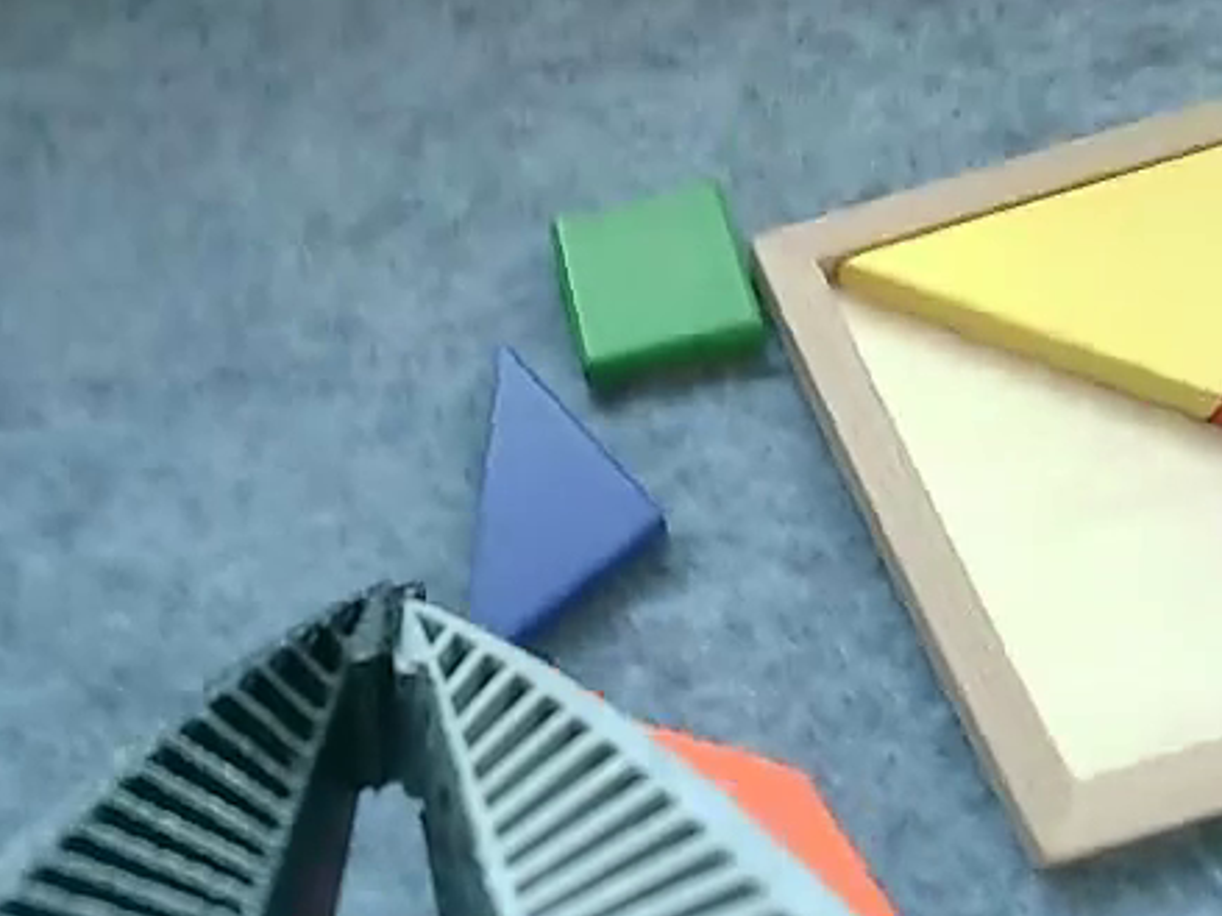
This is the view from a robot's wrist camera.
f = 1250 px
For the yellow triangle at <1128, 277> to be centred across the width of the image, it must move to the left.
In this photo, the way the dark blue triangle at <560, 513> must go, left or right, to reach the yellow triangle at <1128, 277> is right.
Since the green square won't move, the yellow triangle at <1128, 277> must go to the left in the image to meet it.
